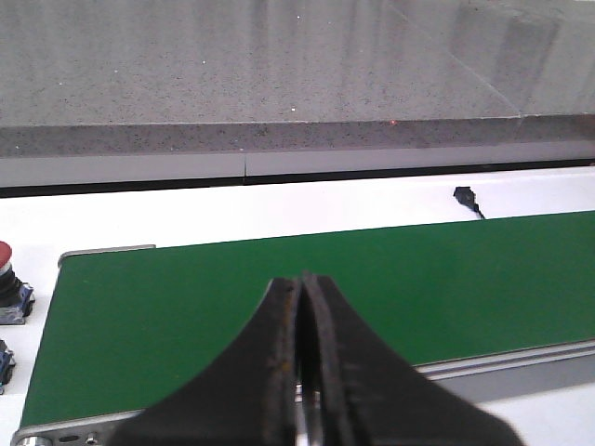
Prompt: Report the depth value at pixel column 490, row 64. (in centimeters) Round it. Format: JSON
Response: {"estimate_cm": 75}

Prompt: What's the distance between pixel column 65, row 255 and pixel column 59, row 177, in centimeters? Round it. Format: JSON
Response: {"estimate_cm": 20}

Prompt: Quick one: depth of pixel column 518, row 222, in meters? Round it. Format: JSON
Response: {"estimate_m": 0.47}

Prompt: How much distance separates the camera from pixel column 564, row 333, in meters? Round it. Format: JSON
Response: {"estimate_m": 0.36}

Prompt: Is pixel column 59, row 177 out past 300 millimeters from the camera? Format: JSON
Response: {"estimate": true}

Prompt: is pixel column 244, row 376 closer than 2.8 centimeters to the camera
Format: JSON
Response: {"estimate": false}

